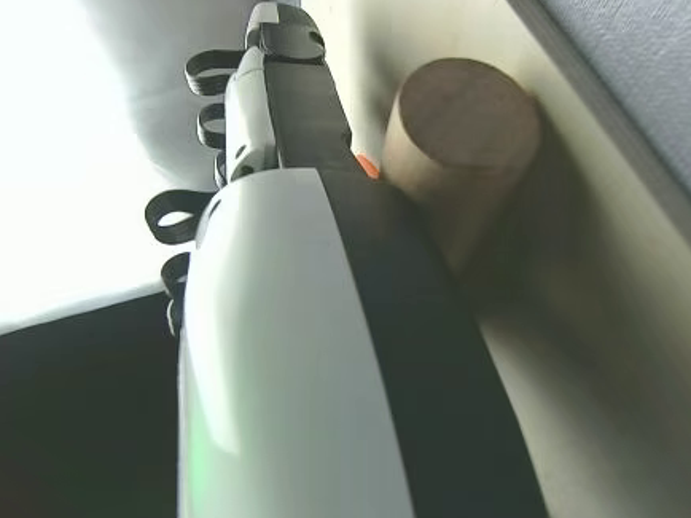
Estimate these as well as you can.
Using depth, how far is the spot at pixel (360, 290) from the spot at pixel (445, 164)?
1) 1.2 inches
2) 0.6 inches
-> 1
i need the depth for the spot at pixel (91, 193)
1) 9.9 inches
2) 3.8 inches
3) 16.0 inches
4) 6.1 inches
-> 3
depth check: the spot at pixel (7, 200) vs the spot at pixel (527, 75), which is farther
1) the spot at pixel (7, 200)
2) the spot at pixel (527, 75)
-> 1
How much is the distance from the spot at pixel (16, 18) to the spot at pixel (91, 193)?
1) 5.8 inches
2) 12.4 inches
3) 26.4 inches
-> 1
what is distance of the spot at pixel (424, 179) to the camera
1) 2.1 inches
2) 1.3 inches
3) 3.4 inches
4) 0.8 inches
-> 3
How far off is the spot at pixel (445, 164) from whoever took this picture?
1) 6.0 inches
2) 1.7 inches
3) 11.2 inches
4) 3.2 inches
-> 4
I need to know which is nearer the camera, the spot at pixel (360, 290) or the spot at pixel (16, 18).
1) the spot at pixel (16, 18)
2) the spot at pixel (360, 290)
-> 2
